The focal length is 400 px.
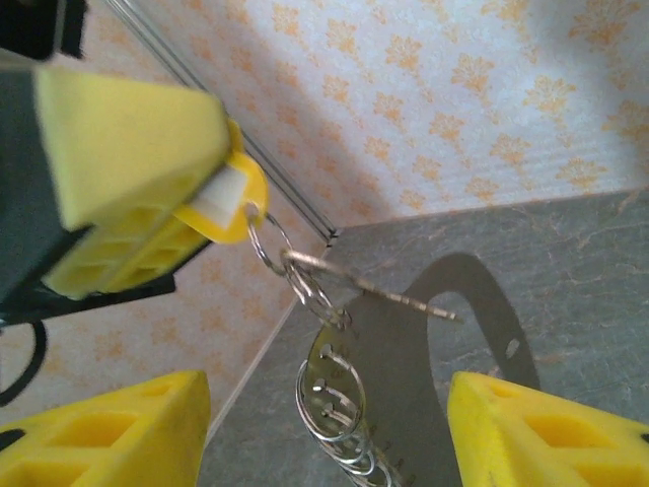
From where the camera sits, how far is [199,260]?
0.79 meters

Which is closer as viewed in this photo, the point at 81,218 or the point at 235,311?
the point at 81,218

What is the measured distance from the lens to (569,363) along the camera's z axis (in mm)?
404

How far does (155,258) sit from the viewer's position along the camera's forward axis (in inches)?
4.53

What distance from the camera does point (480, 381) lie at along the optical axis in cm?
8.3

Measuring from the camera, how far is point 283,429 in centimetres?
59.7

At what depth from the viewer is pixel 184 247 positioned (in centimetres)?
11.6

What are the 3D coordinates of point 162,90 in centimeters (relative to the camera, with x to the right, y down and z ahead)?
(-3.7, -3.3, 8.7)

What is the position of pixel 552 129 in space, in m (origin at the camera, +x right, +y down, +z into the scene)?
(0.285, -0.141, 0.501)

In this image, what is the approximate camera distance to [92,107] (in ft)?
0.27

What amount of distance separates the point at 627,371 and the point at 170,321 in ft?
2.30

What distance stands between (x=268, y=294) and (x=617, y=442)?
854 millimetres

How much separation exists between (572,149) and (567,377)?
0.946 ft

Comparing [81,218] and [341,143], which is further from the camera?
[341,143]

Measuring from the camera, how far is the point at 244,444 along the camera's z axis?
62.6 cm

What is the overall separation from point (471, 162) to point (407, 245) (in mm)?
186

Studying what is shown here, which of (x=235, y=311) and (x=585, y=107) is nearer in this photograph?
(x=585, y=107)

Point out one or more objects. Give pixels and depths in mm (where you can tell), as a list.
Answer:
- keyring (335, 406)
- short metal blade (390, 296)
- key (237, 194): 94 mm
